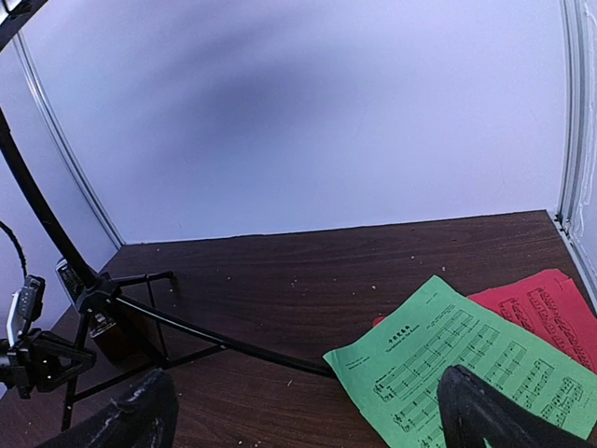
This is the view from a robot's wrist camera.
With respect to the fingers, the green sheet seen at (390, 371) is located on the right.
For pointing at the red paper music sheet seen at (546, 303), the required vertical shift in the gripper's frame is down.
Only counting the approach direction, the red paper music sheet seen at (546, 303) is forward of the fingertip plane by 19.4 cm.
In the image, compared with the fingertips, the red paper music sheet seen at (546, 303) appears higher.
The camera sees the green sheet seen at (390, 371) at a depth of 33.8 cm.
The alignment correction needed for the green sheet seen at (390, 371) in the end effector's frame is 10.2 cm to the right and 20.9 cm down.
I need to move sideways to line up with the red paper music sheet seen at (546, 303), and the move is 32.1 cm to the right.
